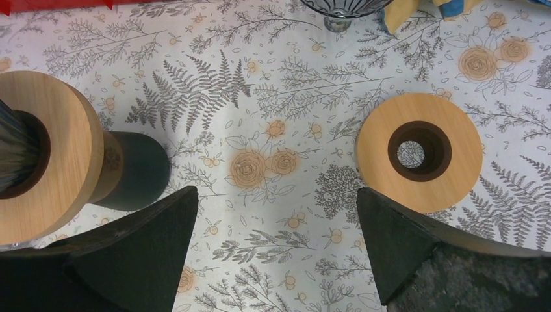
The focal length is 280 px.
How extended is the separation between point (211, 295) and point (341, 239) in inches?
6.01

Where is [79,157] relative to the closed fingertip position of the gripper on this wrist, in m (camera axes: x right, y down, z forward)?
(-0.130, -0.019, 0.034)

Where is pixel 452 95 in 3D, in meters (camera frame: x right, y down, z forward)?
(0.191, -0.070, 0.305)

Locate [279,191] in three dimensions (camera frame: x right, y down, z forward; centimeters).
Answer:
(0.1, 3.5, 31.0)

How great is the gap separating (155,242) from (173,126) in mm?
256

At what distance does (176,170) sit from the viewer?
0.325 metres

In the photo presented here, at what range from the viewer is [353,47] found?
0.324 m

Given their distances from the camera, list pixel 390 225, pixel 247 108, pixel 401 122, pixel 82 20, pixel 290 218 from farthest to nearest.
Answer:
pixel 82 20, pixel 247 108, pixel 290 218, pixel 401 122, pixel 390 225

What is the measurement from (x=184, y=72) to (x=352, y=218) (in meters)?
0.260

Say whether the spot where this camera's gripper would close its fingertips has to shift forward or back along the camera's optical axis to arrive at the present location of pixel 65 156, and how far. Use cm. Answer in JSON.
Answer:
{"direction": "forward", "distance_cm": 3.5}

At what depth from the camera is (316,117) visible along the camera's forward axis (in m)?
0.317

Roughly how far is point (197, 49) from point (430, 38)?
274 mm

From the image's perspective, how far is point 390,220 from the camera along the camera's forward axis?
10.5 centimetres

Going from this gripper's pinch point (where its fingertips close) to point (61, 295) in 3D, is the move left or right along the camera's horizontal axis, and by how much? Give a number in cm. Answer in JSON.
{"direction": "left", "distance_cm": 4.5}

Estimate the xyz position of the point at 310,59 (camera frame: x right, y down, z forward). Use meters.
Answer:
(0.038, -0.116, 0.327)

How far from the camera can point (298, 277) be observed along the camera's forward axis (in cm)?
29.6

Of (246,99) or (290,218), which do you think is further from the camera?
(246,99)

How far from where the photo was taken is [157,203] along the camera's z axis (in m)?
0.116

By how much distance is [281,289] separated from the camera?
0.972 feet

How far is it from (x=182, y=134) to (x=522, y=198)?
1.223ft

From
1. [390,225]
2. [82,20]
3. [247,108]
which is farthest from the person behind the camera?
[82,20]

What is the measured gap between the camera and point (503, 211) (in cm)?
28.5

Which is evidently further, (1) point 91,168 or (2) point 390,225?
(1) point 91,168

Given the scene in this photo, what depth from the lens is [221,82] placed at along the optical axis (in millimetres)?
334

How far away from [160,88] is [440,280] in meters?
0.348

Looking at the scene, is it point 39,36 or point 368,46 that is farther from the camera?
point 39,36

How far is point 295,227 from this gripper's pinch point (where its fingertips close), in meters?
0.165
